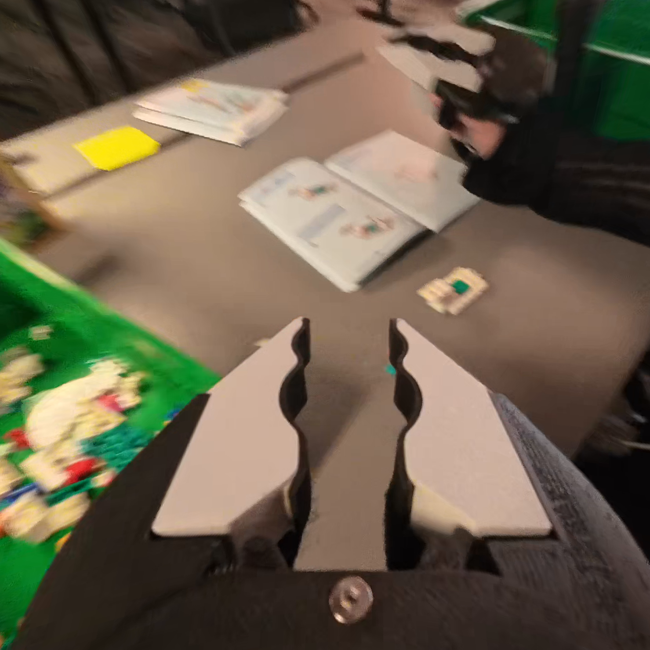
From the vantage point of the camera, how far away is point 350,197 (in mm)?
386

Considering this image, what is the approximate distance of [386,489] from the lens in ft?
0.734

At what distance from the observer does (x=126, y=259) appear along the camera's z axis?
38.9 cm

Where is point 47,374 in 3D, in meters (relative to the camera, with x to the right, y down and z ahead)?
(-0.224, 0.045, 0.307)

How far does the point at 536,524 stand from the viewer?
0.057m

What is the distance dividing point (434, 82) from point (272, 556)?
16.68 inches

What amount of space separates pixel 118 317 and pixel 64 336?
17.9 centimetres

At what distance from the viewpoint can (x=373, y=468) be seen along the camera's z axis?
0.233m

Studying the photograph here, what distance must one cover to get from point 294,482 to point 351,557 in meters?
0.175

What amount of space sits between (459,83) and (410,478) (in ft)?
1.322

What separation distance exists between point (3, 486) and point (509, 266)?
434 mm

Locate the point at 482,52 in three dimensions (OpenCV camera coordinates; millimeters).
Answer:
(156, -260, 361)

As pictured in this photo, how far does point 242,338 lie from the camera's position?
0.313 meters

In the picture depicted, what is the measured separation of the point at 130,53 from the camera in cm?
308.0

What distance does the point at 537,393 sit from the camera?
10.03 inches

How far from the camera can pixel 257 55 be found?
0.707 m

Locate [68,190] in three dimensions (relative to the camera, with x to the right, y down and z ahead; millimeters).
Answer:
(-305, -155, 475)

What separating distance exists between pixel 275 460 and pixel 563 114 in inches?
16.88
